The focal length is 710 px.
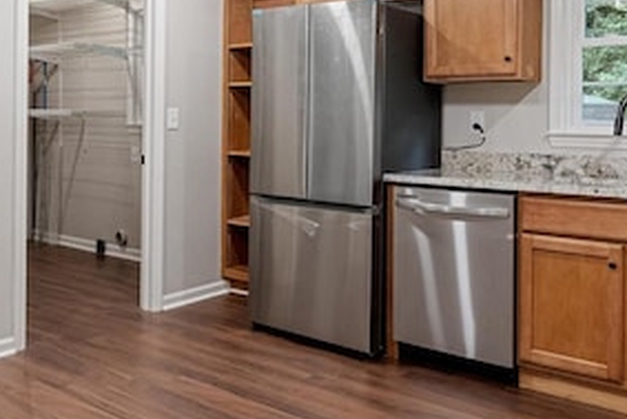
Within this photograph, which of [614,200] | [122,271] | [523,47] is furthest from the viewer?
[122,271]

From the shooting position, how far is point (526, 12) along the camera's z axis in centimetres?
353

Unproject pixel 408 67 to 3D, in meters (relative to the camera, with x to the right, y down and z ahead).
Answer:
(0.51, -0.77, 3.76)

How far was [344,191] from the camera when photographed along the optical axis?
3.74 meters

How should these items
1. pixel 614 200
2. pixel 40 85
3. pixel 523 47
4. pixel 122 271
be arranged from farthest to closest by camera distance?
pixel 40 85 > pixel 122 271 > pixel 523 47 > pixel 614 200

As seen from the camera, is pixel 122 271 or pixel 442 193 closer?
pixel 442 193

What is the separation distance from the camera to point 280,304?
13.3 feet

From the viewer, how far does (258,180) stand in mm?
4124

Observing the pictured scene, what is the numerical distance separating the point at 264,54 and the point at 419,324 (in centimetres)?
174

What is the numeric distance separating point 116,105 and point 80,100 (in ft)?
1.68

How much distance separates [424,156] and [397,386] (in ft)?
4.17

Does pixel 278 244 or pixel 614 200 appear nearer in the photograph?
pixel 614 200

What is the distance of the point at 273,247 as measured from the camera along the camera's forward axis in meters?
4.07

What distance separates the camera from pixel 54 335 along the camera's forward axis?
3992 millimetres

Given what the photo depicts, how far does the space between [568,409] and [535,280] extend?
1.80 feet

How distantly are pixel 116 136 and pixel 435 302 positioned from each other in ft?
12.3

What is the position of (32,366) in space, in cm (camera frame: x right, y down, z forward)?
(-138, 76, 352)

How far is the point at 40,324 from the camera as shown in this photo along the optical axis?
13.7ft

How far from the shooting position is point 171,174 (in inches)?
178

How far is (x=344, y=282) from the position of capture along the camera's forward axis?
378 cm

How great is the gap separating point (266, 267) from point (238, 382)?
88cm

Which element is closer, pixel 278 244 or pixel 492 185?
pixel 492 185

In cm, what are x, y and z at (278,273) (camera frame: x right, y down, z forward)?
(-20, 35, 407)
